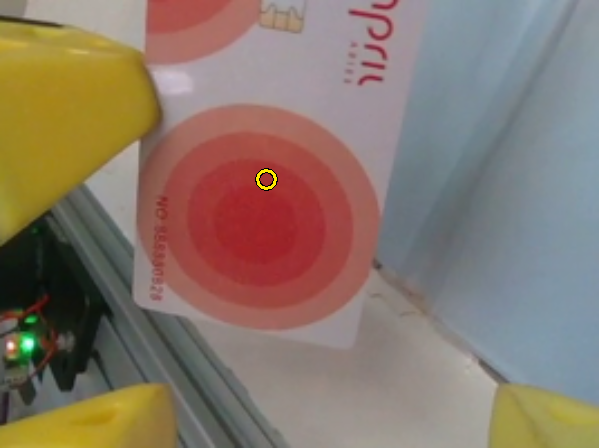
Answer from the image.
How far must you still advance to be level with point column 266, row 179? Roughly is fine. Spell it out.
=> Five centimetres.
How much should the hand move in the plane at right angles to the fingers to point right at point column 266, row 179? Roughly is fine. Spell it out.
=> Left by one centimetre, up by two centimetres.
